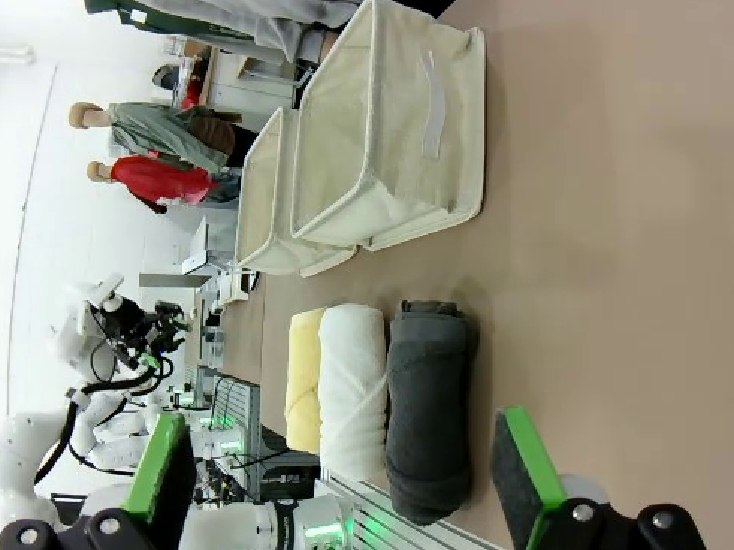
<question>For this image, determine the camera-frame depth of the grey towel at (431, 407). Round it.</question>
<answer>0.5 m</answer>
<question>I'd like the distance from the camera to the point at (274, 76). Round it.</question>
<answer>4.0 m</answer>
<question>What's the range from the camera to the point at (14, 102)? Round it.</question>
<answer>4.8 m</answer>
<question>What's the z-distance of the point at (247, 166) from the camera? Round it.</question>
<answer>1.0 m</answer>
